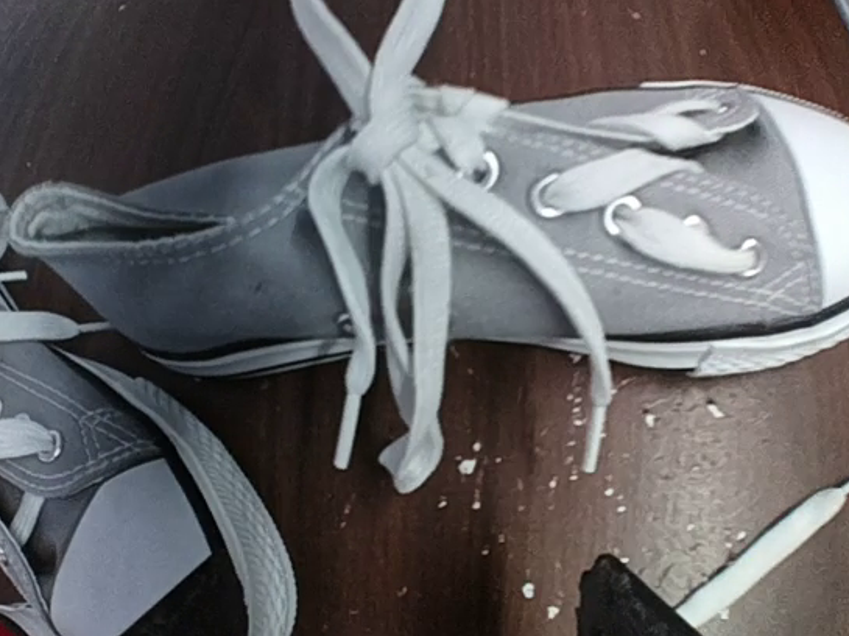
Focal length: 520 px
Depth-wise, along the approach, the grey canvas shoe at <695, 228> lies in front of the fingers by 34 millimeters.
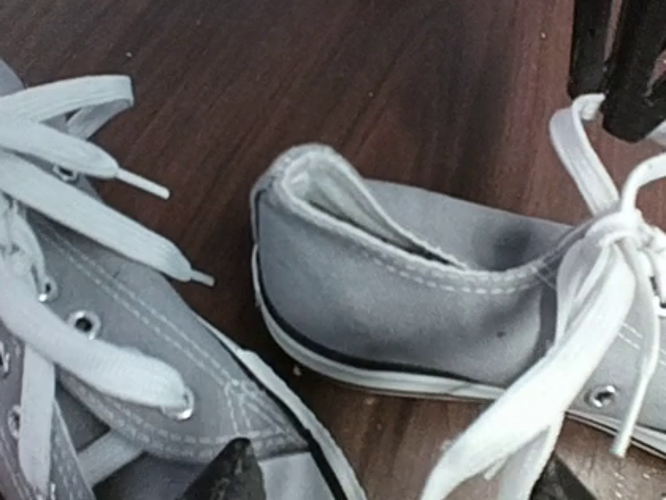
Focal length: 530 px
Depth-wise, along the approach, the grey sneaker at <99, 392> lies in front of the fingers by 11 millimeters.
